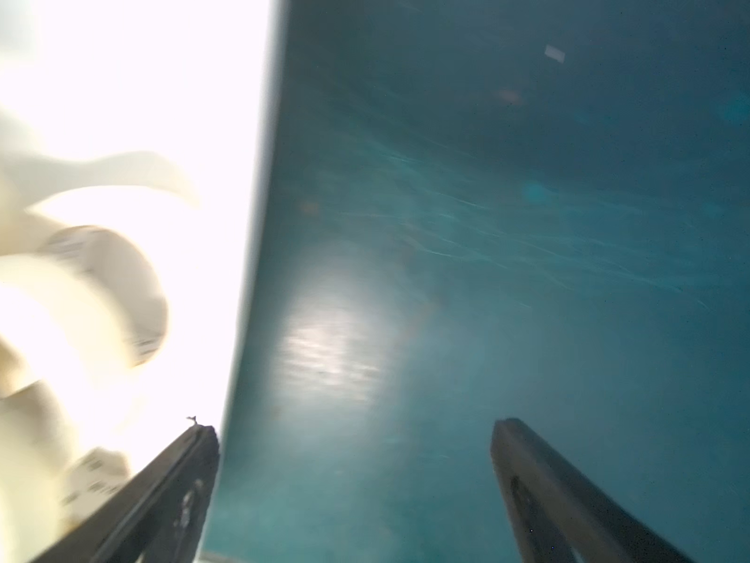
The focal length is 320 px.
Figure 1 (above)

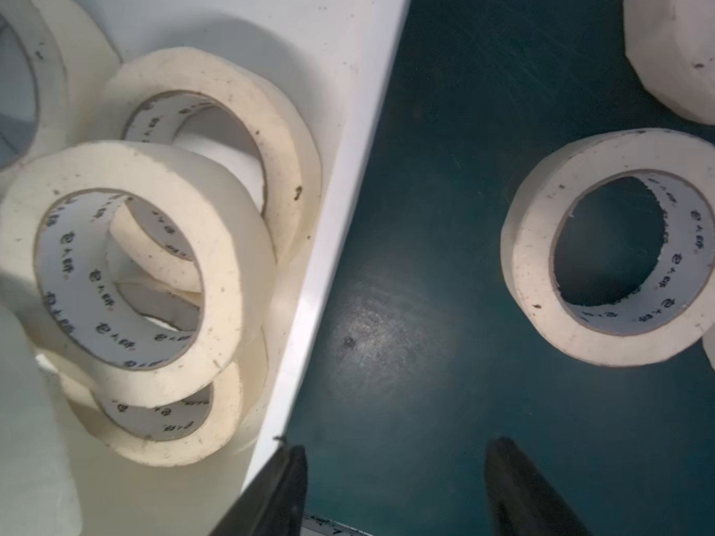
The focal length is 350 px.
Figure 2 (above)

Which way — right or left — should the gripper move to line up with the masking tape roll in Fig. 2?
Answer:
left
